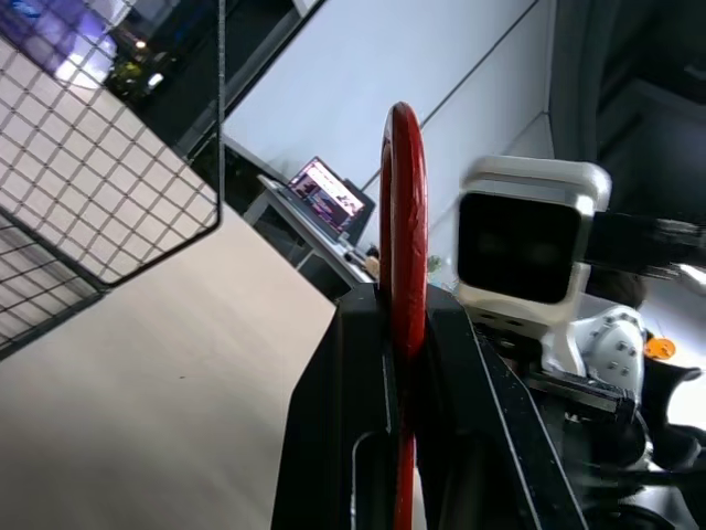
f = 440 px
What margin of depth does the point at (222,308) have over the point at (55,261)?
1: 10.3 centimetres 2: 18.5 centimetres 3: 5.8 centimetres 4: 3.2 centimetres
1
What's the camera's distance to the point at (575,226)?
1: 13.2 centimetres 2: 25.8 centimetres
1
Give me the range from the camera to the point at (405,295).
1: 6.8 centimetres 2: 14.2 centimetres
1
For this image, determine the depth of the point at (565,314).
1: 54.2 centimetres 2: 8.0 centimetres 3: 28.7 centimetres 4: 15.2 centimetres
4
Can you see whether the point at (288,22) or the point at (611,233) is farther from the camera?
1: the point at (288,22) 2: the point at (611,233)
1
